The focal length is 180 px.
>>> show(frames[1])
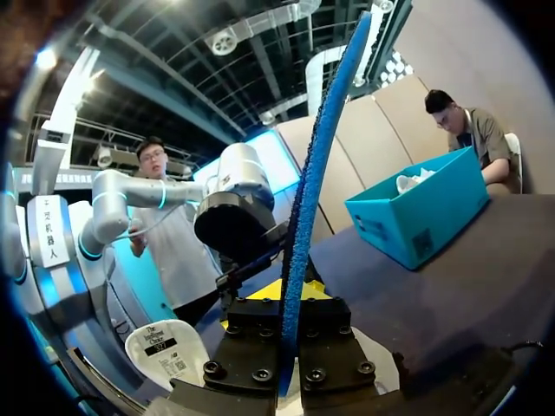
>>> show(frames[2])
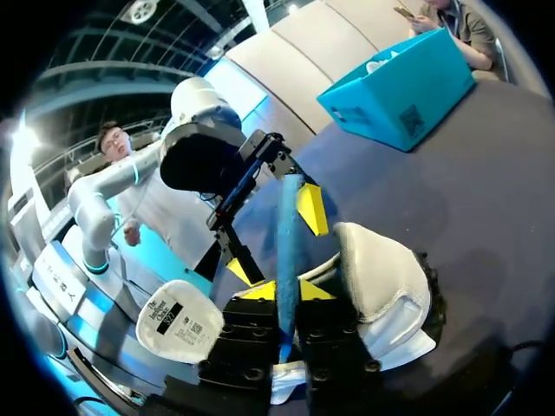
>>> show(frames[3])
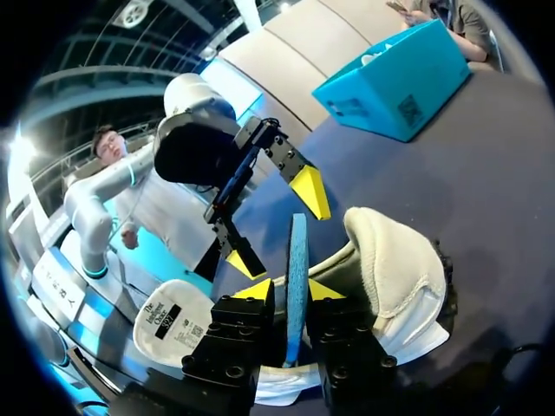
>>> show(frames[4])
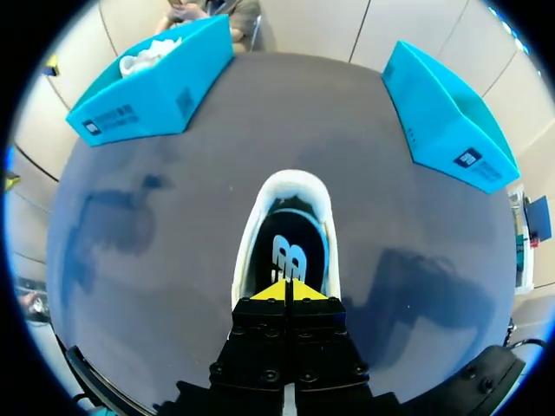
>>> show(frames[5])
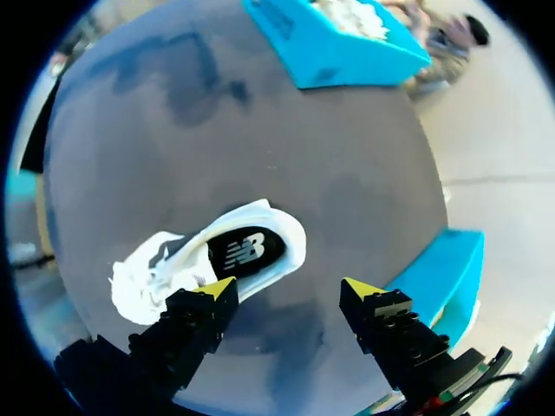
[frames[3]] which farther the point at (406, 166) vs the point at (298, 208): the point at (298, 208)
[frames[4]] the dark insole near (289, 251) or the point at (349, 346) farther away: the dark insole near (289, 251)
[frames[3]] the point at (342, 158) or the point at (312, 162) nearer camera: the point at (342, 158)
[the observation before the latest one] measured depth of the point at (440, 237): 23cm
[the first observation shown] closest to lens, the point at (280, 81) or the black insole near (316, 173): the black insole near (316, 173)
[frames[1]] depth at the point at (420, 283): 22cm
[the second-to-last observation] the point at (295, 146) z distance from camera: 25cm
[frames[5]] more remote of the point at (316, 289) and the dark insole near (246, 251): the point at (316, 289)
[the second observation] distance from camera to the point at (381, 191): 25cm
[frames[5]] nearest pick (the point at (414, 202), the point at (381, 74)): the point at (381, 74)
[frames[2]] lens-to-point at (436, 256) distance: 13cm
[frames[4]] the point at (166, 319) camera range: 17cm
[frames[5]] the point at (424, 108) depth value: 97cm
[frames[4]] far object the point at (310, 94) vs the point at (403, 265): the point at (310, 94)
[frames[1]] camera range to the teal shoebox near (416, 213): 26cm
